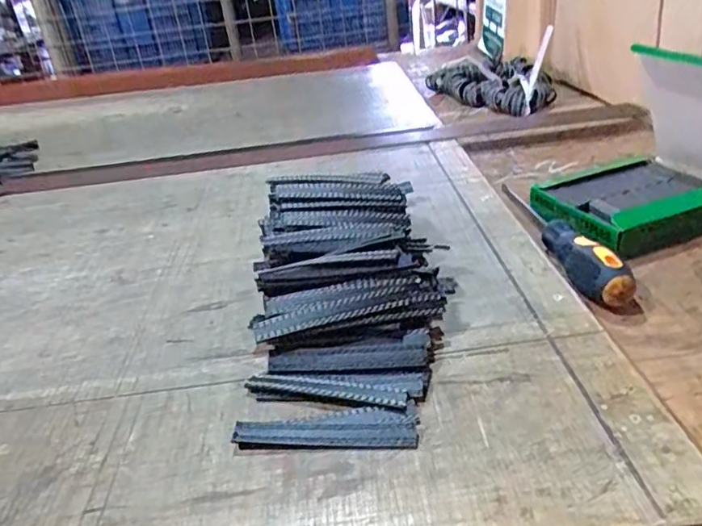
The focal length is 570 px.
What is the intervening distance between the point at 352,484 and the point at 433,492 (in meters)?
0.037

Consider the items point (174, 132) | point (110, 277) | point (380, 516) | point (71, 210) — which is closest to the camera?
point (380, 516)

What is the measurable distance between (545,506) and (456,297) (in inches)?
6.58

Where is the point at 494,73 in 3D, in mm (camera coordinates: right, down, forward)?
(232, -305, 923)

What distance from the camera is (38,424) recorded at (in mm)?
328

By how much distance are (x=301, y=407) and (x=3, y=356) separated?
0.224m

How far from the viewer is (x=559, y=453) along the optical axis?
26.8cm

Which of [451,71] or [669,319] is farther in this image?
[451,71]

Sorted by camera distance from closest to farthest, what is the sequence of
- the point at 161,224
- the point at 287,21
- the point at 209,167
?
the point at 161,224
the point at 209,167
the point at 287,21

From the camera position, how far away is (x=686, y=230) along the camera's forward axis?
45.8 cm

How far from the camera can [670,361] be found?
13.62 inches

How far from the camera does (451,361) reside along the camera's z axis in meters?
0.335

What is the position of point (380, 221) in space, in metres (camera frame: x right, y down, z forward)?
(0.021, -0.030, 0.410)

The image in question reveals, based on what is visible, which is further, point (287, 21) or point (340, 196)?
point (287, 21)

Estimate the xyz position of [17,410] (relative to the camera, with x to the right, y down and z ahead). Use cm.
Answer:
(-19.8, 8.8, 34.1)

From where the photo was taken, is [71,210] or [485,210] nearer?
[485,210]

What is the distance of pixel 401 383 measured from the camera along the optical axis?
12.35 inches

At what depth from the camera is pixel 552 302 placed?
0.373m

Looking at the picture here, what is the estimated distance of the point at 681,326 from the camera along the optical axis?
0.375 metres

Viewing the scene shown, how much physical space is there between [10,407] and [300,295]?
0.186 meters

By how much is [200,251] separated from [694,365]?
0.374 m

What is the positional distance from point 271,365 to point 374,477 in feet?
0.324

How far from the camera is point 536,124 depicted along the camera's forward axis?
71.6cm
